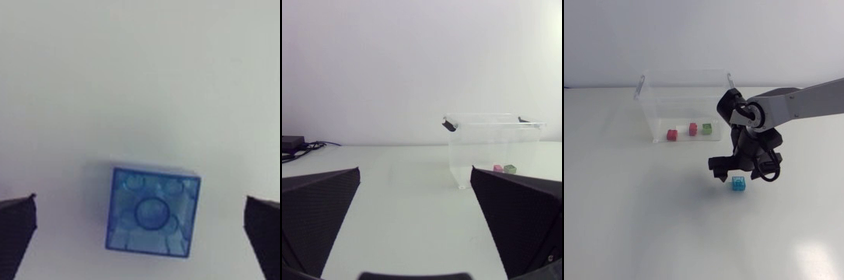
**Question:** From the camera, how far is pixel 259,124?
**Answer:** ~142 mm

**Question:** I'd like the distance from the camera to the blue brick seen at 157,214.
**Answer:** ~125 mm

**Question:** Estimate how far pixel 259,124 lies from the blue brick seen at 157,214 in the physical scene.
**Answer:** ~59 mm

**Question:** From this vantage point, how far off is pixel 60,199?
**Answer:** ~145 mm

**Question:** Which of pixel 57,108 and pixel 30,226 is at the greater distance from the camera?
**Answer:** pixel 57,108

**Question:** how far between pixel 231,279 and pixel 89,176
**Answer:** ~80 mm

**Question:** Looking at this photo, what's the depth of pixel 65,8?
**Answer:** ~141 mm

